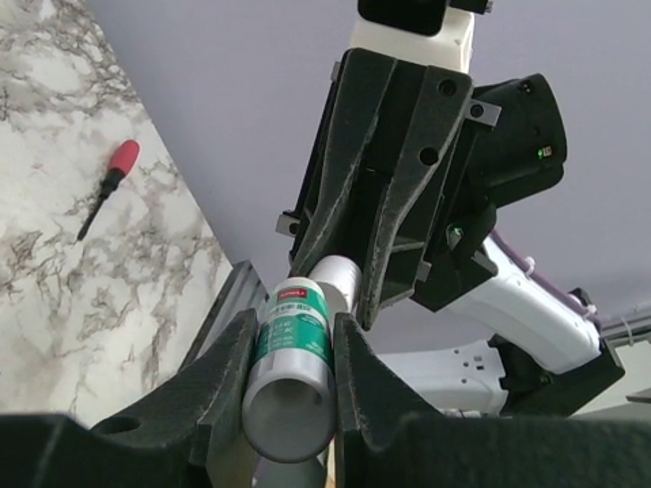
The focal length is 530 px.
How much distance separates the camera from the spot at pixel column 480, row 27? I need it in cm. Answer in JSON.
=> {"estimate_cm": 65.5}
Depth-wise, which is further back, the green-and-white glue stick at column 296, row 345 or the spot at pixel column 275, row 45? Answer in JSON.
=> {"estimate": "spot at pixel column 275, row 45"}
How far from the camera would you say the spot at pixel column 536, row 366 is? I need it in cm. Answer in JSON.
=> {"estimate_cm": 51.5}
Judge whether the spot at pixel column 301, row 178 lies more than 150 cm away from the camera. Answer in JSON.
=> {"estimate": false}
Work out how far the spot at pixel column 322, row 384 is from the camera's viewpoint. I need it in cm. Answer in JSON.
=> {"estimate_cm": 9.1}
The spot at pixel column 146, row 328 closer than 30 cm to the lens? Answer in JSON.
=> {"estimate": false}
